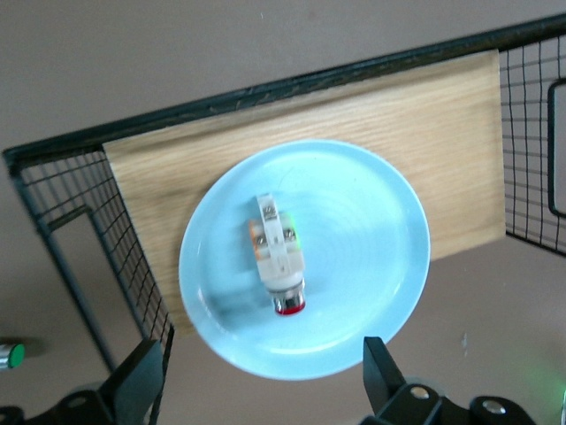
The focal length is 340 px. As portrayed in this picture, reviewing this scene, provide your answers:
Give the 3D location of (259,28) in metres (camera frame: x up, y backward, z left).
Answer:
(0.199, -0.362, 0.028)

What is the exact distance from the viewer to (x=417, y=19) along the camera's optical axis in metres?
0.390

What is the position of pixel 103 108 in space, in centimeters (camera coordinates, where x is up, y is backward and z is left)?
(11.2, -35.5, 19.0)

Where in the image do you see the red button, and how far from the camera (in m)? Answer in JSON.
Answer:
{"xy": [279, 257], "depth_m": 0.220}

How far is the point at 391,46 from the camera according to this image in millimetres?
392

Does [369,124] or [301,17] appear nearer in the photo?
[369,124]

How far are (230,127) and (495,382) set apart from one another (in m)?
0.616

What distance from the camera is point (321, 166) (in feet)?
0.804

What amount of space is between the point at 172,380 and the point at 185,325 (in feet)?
0.814

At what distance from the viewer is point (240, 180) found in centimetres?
23.4

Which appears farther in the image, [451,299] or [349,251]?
[451,299]

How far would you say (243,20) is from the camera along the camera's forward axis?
357mm

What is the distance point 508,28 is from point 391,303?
8.16 inches

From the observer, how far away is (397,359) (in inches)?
20.33

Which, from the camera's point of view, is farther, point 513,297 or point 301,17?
point 513,297

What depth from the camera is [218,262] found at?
0.249 m

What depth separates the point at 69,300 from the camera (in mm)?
401

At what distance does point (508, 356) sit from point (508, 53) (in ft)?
1.512
